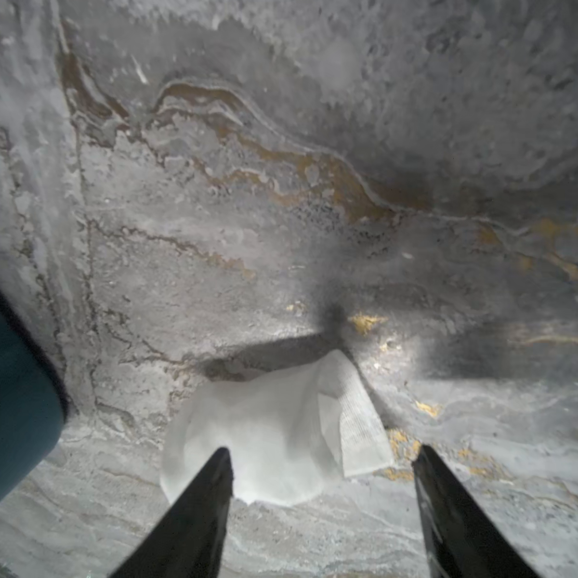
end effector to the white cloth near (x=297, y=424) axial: 10mm
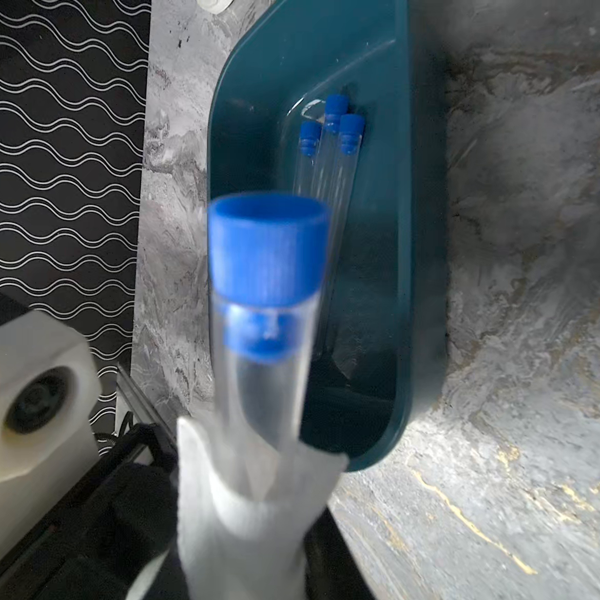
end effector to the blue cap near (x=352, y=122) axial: 184mm
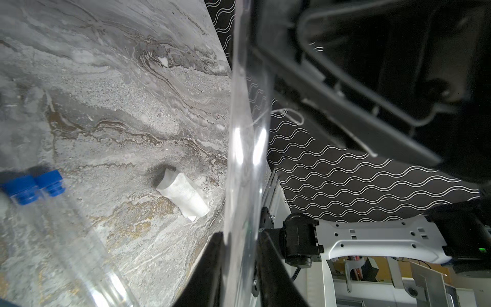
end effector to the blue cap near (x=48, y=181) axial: 56mm
